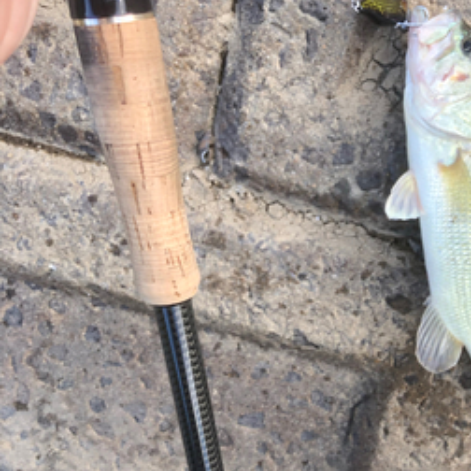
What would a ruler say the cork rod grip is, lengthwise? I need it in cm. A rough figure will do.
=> around 11 cm
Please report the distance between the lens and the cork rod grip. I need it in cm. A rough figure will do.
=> Somewhere near 45 cm.
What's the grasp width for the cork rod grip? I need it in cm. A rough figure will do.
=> About 3 cm.
